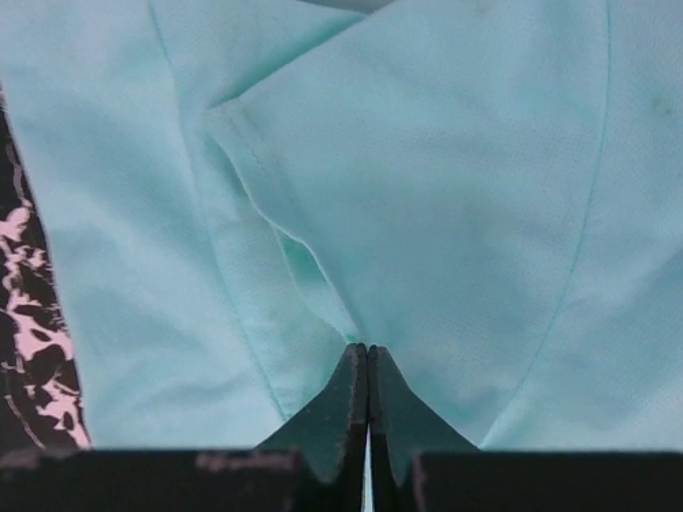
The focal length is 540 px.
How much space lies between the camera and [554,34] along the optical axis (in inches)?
6.92

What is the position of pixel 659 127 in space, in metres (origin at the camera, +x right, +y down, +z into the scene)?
(0.108, -0.044, 0.177)

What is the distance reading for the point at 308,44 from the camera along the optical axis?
184mm

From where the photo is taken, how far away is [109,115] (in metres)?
0.206

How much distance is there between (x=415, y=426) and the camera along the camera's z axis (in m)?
0.086

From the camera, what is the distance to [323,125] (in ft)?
0.625

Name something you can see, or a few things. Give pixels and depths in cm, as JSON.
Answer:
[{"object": "shirt", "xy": [476, 160], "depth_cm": 18.7}]

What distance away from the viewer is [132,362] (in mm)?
228

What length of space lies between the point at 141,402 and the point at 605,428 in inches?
7.57

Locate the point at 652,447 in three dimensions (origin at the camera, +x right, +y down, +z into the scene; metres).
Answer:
(0.121, 0.075, 0.196)

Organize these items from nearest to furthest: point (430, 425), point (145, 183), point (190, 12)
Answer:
point (430, 425), point (190, 12), point (145, 183)

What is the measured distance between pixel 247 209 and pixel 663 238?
0.500 ft

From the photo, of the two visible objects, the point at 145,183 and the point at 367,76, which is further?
the point at 145,183

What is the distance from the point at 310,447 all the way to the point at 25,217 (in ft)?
0.677

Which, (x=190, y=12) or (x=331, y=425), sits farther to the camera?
(x=190, y=12)

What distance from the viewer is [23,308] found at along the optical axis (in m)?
0.243

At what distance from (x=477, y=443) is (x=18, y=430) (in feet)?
0.705

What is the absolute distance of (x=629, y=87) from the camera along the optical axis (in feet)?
0.577
